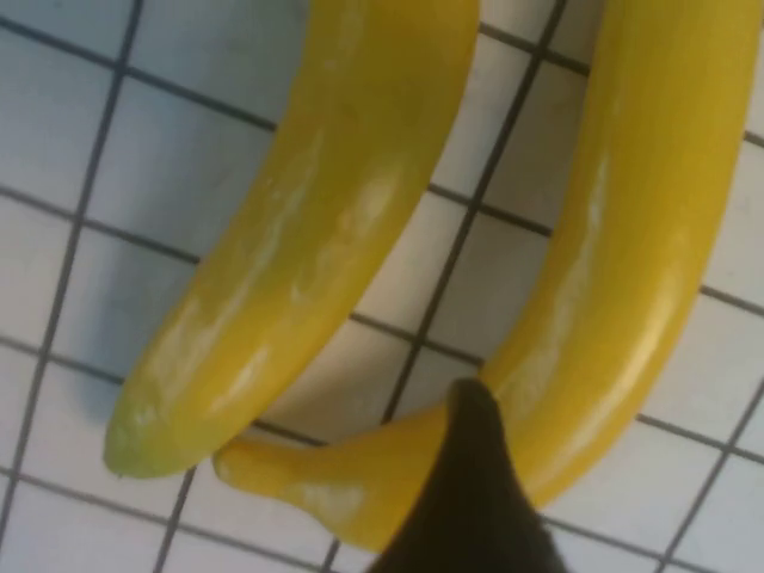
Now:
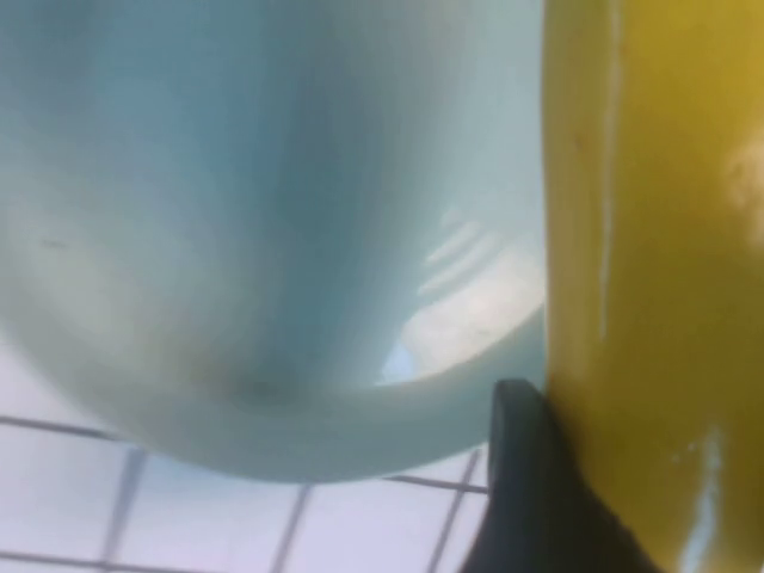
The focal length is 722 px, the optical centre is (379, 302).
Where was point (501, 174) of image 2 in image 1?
out of view
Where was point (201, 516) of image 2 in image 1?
out of view
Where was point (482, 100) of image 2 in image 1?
out of view
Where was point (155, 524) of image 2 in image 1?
out of view
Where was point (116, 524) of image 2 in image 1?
out of view
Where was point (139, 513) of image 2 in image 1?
out of view
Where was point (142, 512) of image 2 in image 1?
out of view
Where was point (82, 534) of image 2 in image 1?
out of view
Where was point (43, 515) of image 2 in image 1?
out of view
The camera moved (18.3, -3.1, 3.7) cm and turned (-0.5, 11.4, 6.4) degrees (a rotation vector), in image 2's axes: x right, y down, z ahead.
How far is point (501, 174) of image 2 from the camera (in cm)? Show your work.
Same point in image 1: out of view, so can't triangulate
Depth ≈ 20.7 cm
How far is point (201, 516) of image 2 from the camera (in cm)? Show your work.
Same point in image 1: out of view, so can't triangulate
Depth ≈ 21.6 cm
